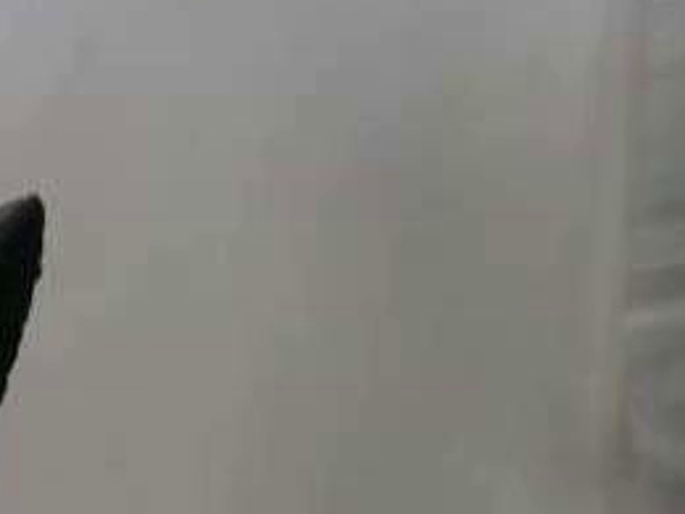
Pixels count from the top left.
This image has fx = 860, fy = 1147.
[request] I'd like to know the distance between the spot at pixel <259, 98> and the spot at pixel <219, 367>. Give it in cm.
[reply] 12.4 centimeters
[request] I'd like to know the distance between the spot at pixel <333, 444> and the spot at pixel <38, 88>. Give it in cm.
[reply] 23.2 centimeters
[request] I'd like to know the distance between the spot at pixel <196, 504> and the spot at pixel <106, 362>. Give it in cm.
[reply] 8.8 centimeters
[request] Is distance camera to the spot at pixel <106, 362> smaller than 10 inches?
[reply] No
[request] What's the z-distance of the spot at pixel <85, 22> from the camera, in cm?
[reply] 46.2 centimeters
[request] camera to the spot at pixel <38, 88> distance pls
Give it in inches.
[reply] 18.5 inches
